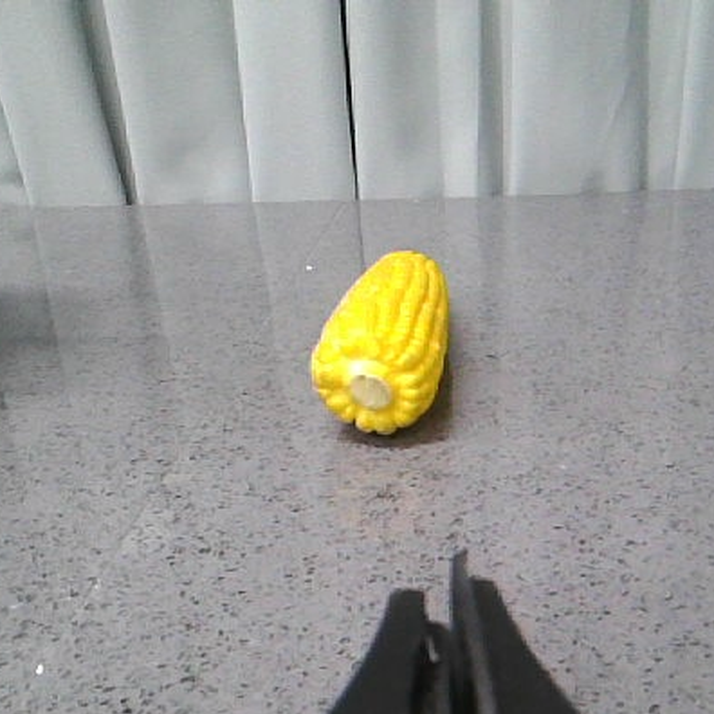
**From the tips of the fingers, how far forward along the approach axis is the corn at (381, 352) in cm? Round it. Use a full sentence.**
To be level with the corn at (381, 352), the gripper must still advance 22cm.

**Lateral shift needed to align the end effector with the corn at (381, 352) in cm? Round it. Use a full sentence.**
Seen from the wrist camera, the corn at (381, 352) is offset from the fingertips by 2cm left.

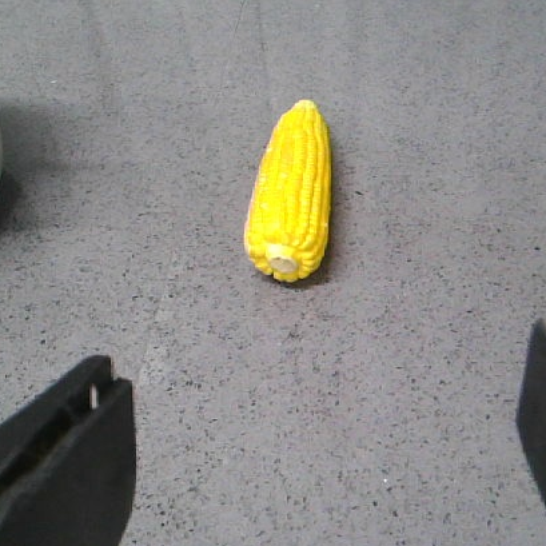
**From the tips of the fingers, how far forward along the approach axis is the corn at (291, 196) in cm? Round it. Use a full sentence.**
To be level with the corn at (291, 196), the gripper must still advance 29cm.

